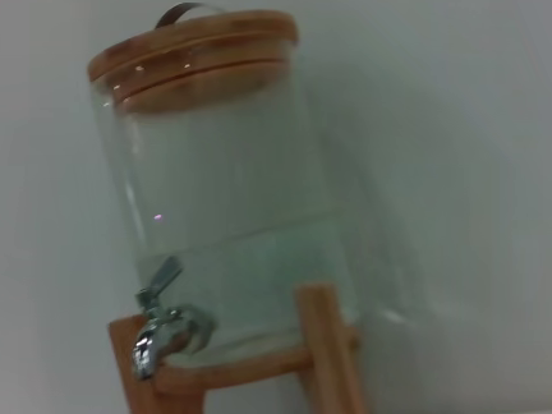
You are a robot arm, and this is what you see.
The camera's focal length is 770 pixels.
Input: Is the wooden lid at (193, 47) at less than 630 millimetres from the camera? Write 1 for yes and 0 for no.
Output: 1
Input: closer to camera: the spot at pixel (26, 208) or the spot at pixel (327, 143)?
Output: the spot at pixel (327, 143)
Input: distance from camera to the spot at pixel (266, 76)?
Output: 518 millimetres
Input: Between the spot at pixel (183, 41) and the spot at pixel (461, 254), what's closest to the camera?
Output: the spot at pixel (183, 41)
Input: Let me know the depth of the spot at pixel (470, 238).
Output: 586 millimetres
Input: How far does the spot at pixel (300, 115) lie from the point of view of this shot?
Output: 542 millimetres
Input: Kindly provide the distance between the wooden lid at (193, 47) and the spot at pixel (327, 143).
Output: 176 millimetres
